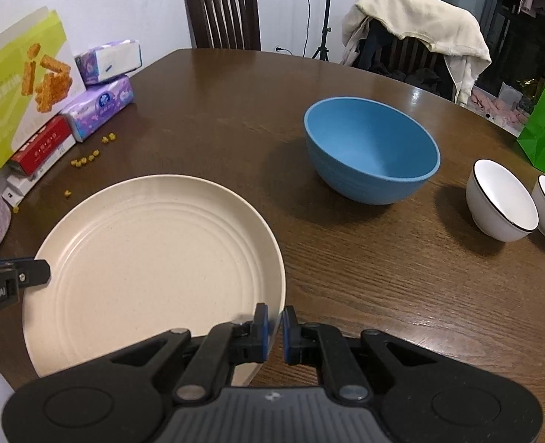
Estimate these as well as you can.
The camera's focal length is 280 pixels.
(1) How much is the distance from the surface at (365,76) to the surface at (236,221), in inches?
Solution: 21.0 inches.
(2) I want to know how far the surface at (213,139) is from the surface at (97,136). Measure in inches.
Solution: 8.6 inches.
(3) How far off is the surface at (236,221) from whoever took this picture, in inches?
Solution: 7.8 inches.
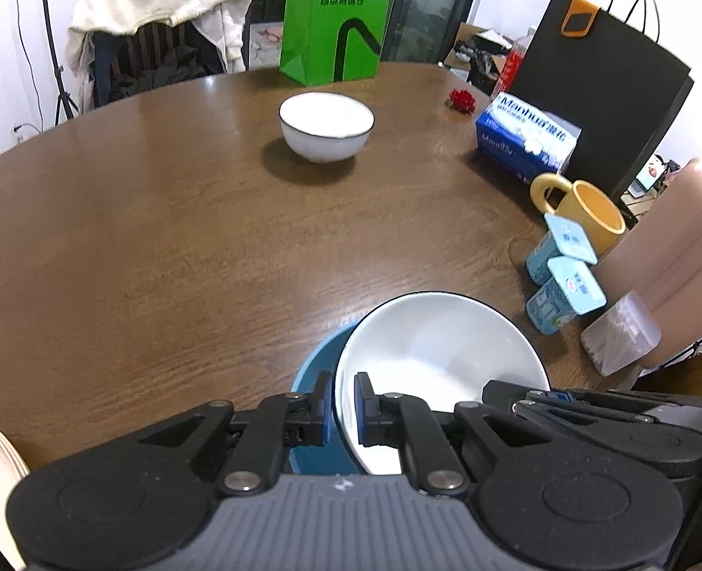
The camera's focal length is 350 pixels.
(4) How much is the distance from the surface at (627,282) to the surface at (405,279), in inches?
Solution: 10.2 inches.
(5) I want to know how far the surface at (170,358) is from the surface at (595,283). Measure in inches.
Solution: 16.1 inches.
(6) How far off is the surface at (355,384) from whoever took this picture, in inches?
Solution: 5.3 inches.
